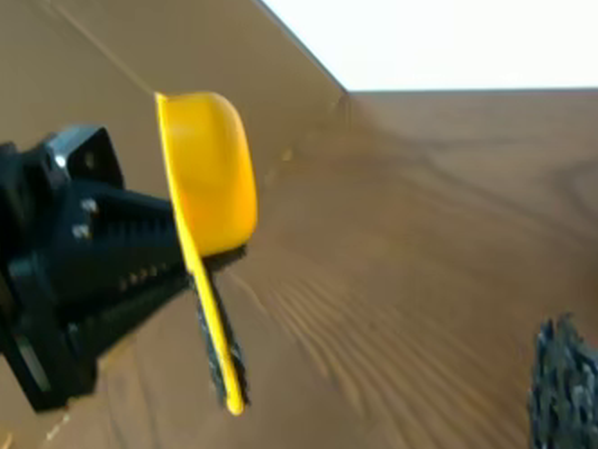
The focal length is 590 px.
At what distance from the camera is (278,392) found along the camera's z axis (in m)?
0.58

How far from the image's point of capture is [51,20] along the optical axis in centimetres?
79.2

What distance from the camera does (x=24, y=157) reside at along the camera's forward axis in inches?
8.91

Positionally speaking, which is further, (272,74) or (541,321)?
(272,74)

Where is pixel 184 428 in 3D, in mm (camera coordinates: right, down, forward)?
(-128, 226, 651)

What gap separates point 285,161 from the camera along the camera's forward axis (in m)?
0.96

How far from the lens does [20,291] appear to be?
199 millimetres

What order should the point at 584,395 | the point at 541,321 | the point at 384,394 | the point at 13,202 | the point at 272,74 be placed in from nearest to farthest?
the point at 584,395 < the point at 13,202 < the point at 541,321 < the point at 384,394 < the point at 272,74

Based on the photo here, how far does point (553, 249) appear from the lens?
1.526ft

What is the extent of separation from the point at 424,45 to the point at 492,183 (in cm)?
21.2

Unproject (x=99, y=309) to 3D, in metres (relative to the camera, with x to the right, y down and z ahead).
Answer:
(-0.076, 0.032, 0.217)

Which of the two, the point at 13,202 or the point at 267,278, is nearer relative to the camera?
the point at 13,202

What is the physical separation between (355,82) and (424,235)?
1.329ft

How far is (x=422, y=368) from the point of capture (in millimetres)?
475

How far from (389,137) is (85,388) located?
0.60 meters

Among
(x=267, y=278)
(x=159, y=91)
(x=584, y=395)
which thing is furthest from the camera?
(x=159, y=91)

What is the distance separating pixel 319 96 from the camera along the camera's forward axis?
37.96 inches

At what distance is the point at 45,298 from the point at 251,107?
2.489 feet

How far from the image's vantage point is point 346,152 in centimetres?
82.6

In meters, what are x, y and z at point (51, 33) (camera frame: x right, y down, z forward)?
(-0.359, -0.278, 0.795)

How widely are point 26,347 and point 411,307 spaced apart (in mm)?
379

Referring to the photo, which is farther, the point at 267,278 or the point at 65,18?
the point at 65,18

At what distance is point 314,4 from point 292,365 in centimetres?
48.2
